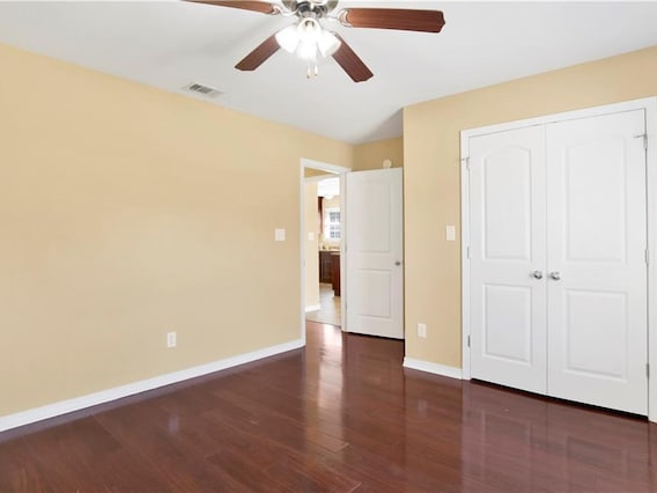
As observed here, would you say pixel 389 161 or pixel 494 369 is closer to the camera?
pixel 494 369

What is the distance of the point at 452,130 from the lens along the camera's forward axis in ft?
10.8

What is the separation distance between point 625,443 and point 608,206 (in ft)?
4.84

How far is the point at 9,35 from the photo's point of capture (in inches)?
94.1

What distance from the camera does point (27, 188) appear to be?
2.58 metres

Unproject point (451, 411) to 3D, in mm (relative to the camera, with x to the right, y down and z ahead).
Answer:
(849, 1134, 2639)

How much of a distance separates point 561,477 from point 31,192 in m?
3.49

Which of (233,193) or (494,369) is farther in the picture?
(233,193)

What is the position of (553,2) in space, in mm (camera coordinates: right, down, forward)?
(1176, -1273, 1982)

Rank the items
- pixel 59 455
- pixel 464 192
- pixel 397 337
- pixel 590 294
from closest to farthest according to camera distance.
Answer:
pixel 59 455
pixel 590 294
pixel 464 192
pixel 397 337

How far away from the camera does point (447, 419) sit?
8.27ft

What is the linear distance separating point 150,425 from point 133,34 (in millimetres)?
2410

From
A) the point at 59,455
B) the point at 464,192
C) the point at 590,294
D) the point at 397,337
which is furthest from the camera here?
the point at 397,337

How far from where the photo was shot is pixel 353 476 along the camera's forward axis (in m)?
1.94

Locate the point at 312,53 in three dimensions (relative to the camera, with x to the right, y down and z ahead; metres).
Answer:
(-0.08, -0.95, 1.91)

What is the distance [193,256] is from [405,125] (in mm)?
2241

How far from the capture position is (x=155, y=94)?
317 centimetres

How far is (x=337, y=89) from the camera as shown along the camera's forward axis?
3148 millimetres

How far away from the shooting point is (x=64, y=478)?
198 centimetres

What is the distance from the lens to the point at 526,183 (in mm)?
2915

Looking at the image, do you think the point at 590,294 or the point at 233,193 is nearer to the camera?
the point at 590,294

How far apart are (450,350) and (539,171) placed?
162 centimetres

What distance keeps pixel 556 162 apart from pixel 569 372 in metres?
1.52
